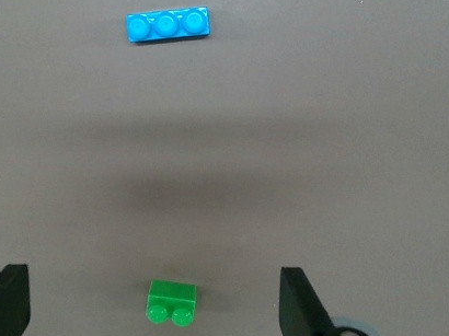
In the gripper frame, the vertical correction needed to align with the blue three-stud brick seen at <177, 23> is 138 millimetres up.
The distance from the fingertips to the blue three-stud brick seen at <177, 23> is 359 millimetres.
